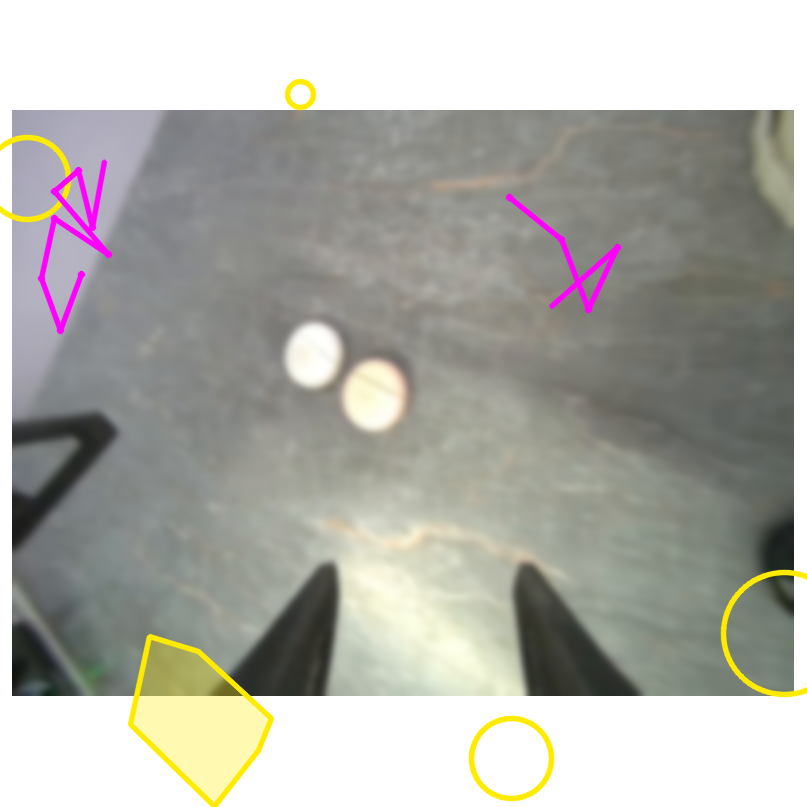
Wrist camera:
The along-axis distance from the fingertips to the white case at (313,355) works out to 18.5 centimeters.
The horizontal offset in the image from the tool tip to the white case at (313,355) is 8.5 centimeters left.
